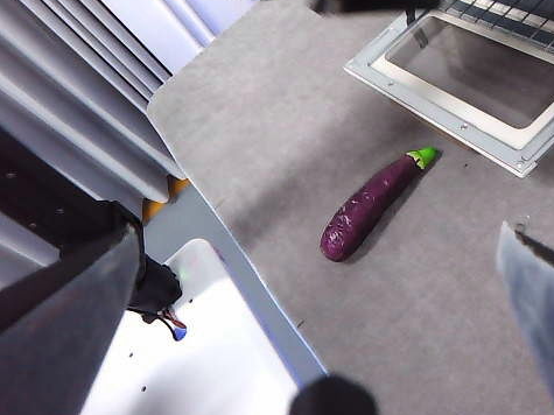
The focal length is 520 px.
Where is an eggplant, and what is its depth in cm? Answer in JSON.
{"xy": [372, 202], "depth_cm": 56.1}
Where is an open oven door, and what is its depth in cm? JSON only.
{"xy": [479, 89], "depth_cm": 63.0}
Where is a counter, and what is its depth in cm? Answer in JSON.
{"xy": [292, 141], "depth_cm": 71.6}
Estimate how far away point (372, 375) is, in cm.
49.4
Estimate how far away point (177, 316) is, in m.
0.63
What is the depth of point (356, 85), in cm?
72.5
